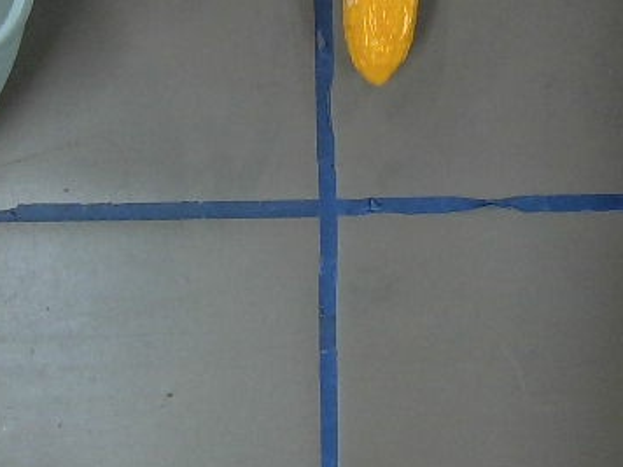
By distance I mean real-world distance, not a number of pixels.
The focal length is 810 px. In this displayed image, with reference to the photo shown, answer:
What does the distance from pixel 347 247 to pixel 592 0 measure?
0.19 metres

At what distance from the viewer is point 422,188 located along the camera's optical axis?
46.0cm

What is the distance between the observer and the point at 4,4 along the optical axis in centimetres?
36.6

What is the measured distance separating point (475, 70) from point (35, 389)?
1.029 feet

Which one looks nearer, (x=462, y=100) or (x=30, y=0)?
(x=30, y=0)

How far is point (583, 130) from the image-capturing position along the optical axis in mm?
454

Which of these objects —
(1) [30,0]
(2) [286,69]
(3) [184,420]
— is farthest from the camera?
(3) [184,420]

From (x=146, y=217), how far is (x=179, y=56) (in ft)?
0.30

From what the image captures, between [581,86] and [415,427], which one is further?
[415,427]

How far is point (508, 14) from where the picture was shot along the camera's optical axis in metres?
0.44

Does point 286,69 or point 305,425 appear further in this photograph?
point 305,425

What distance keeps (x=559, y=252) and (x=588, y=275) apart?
23 millimetres

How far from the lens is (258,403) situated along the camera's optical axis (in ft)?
1.58

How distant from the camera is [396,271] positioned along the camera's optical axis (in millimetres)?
468

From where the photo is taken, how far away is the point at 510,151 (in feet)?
1.50

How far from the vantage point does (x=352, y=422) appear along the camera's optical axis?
484mm

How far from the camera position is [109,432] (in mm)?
485

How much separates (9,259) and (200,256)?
109mm

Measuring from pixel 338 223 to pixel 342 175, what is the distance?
2.7 centimetres

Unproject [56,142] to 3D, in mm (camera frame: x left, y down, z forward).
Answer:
(142, -51, 454)

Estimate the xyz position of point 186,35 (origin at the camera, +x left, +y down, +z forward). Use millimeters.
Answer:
(69, -109, 444)

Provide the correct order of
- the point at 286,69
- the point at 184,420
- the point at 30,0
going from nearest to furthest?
the point at 30,0, the point at 286,69, the point at 184,420

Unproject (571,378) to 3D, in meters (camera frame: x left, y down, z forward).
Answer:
(-0.154, 0.086, 0.480)
